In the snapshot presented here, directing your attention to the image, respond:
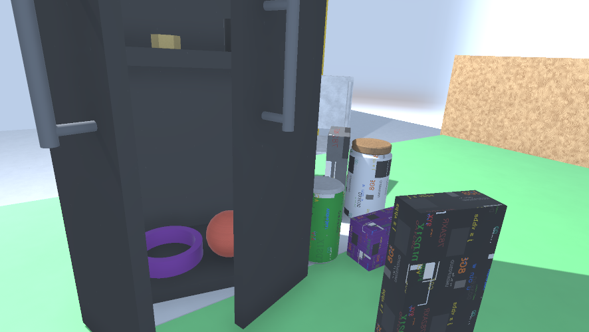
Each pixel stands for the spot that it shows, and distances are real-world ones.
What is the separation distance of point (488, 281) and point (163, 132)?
1.747ft

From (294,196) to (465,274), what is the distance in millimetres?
195

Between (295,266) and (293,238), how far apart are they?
0.152 feet

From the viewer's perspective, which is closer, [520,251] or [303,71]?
[303,71]

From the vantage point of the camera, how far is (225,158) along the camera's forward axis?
0.548m

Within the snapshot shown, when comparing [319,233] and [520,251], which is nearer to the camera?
[319,233]

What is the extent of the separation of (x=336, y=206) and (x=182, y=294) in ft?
0.772

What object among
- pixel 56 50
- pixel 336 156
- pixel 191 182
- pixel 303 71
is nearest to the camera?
pixel 56 50

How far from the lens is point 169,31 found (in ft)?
1.513

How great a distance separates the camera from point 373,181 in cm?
60.7

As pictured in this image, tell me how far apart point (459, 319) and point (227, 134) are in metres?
0.399

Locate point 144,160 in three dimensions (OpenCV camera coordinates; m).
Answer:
(-0.228, -0.008, 0.502)

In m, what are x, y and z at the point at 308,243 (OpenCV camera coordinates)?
(0.019, 0.107, 0.453)

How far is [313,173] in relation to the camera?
1.384 feet

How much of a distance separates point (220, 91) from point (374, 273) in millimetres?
362

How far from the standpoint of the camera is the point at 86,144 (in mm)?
261

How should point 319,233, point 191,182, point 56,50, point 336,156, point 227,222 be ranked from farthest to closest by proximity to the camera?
1. point 336,156
2. point 191,182
3. point 319,233
4. point 227,222
5. point 56,50

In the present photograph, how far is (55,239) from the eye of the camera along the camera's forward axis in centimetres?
53.9

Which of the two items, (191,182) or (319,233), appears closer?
(319,233)

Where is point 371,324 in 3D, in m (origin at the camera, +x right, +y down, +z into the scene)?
(0.092, 0.190, 0.397)

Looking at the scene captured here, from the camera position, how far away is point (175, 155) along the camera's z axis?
51.6cm

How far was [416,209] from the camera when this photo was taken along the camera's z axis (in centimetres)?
27.7

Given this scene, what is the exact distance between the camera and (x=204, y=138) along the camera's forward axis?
0.525m
